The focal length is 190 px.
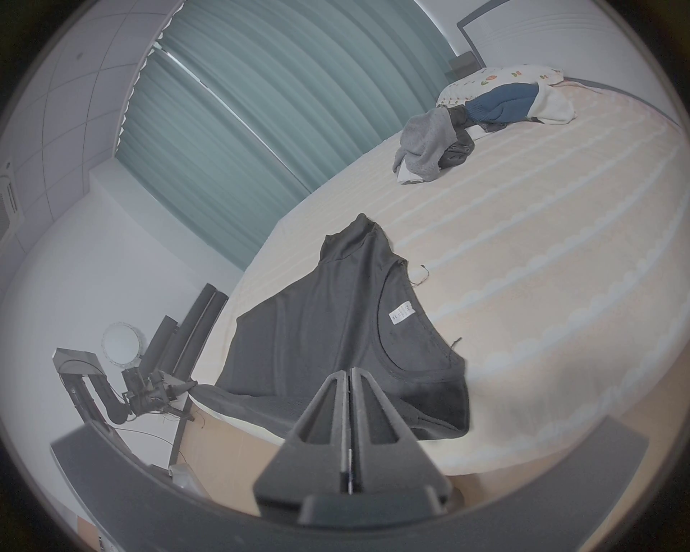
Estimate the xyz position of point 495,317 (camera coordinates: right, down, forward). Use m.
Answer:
(0.150, 0.041, 0.152)

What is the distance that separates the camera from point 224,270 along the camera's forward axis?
7.763 ft

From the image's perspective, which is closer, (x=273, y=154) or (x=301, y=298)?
(x=301, y=298)

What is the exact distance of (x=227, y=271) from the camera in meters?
2.411

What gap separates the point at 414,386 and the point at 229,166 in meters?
2.149

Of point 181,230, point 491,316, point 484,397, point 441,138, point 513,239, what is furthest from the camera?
point 181,230

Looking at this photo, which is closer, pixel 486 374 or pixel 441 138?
pixel 486 374

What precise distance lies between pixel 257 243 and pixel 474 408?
8.040 ft

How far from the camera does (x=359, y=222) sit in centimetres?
41.5

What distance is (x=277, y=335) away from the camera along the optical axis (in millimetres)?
384

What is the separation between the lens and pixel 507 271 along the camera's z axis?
167 millimetres

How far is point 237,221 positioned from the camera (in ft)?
6.425

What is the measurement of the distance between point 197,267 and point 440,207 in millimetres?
2698

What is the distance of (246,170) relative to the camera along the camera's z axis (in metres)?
1.525

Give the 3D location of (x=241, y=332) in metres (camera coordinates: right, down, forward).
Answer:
(-0.329, 0.181, 0.535)

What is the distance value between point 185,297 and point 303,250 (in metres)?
2.162

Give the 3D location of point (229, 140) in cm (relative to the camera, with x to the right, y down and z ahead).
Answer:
(-105.9, -124.9, 130.7)

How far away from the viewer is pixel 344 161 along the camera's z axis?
4.630ft

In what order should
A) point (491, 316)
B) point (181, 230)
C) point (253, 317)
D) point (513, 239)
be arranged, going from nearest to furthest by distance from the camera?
1. point (491, 316)
2. point (513, 239)
3. point (253, 317)
4. point (181, 230)

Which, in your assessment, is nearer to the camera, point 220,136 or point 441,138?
point 441,138

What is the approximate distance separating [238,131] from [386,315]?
1.955 meters

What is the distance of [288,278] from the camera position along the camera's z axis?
0.556 metres

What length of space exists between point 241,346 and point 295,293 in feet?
0.797
